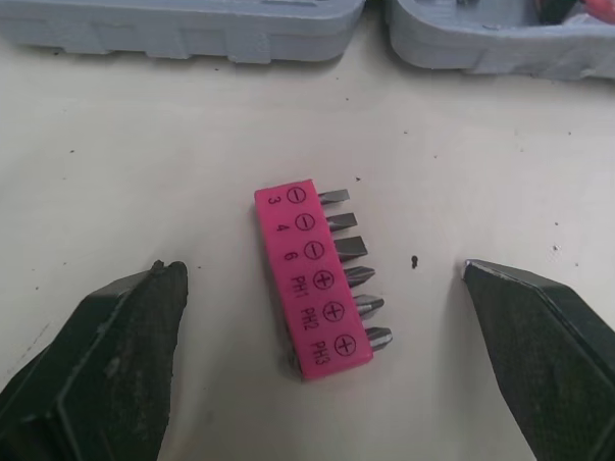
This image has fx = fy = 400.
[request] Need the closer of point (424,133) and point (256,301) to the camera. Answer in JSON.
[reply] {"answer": "point (256,301)"}
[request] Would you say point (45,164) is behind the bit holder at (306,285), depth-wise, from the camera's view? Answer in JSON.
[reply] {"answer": true}
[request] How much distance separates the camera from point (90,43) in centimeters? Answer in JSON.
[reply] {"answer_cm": 12}
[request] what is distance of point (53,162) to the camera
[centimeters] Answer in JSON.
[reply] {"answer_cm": 11}
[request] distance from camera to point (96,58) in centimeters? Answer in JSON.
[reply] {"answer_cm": 13}
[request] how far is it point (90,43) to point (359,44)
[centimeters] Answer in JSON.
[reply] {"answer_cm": 8}
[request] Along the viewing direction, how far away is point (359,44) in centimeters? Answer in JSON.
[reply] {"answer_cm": 13}
